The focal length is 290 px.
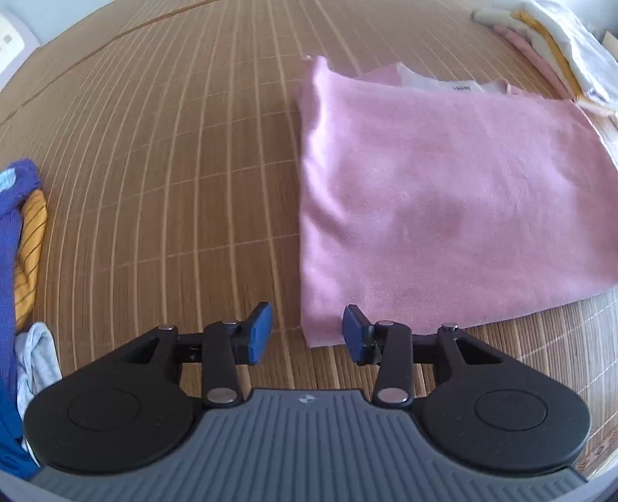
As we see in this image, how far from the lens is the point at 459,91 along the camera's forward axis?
25.2 cm

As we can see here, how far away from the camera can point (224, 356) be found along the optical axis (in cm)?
7.8

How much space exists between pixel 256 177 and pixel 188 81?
0.632ft

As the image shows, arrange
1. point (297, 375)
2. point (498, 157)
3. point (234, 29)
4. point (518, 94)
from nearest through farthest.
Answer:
1. point (297, 375)
2. point (498, 157)
3. point (518, 94)
4. point (234, 29)

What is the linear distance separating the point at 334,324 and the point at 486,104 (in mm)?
275

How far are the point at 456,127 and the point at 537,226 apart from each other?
0.382ft

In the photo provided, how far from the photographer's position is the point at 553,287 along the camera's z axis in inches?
7.01

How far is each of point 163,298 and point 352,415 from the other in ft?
0.617

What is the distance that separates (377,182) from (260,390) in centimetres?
17.6

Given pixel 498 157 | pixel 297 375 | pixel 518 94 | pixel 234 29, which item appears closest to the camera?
pixel 297 375

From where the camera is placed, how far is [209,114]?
266 mm

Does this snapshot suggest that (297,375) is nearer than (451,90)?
Yes

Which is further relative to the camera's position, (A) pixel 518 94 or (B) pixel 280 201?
(A) pixel 518 94

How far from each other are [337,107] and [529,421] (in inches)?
10.00

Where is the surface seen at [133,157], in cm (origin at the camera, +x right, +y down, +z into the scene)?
(-18.5, -9.2, 25.1)

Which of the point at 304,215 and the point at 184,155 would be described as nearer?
the point at 304,215

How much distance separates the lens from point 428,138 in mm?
225

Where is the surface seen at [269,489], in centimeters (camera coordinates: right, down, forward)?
(-0.7, 4.1, 3.6)

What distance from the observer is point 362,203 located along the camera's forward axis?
19.9 cm

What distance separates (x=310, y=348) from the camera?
0.186 metres

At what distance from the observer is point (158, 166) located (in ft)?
0.798

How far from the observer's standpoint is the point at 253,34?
33.9cm

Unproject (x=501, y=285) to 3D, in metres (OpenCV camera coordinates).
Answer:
(0.143, 0.030, 0.183)
